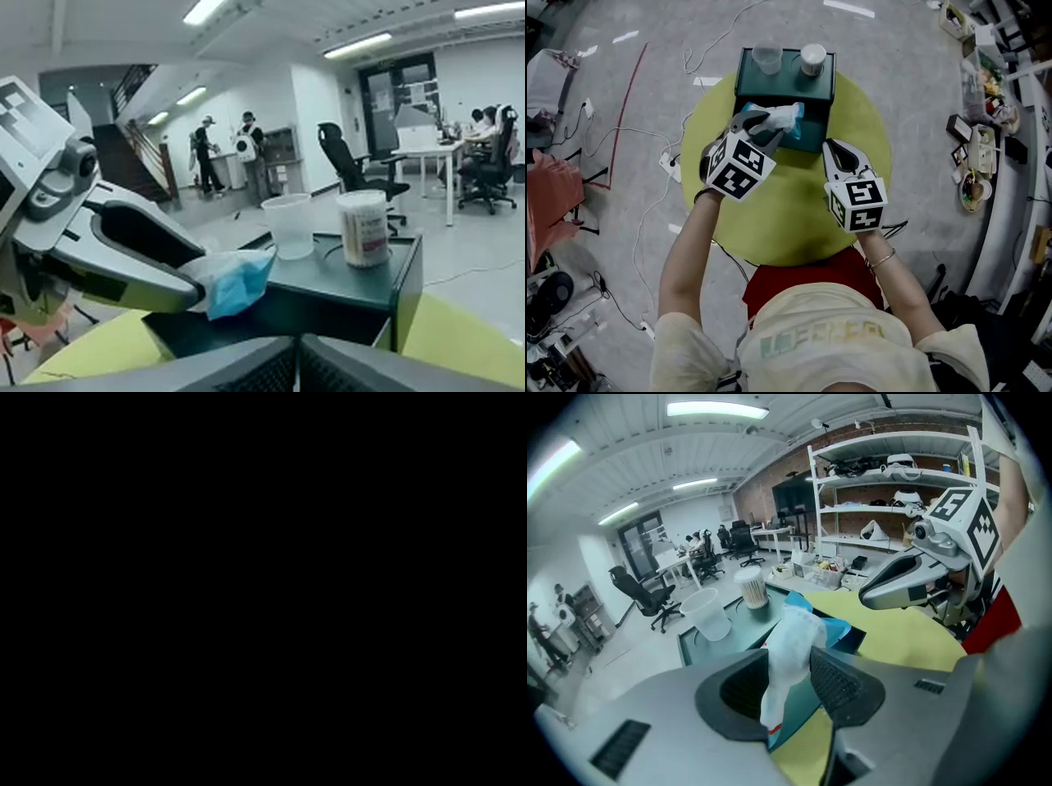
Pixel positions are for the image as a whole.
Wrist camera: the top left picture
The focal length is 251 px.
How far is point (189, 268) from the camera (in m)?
0.188
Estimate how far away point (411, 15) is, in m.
3.259
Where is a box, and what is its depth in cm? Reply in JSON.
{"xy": [309, 308], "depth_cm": 25.7}
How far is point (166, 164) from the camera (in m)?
4.835
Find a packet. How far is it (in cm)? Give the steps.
Location: (234, 280)
Endpoints: (205, 292), (273, 255)
Size in pixels = sqrt((273 - 205)^2 + (292 - 255)^2) = 77 px
True size ≈ 5.5 cm
Depth = focal length * true size / size in pixels = 251 * 5.5 / 77 = 17.9 cm
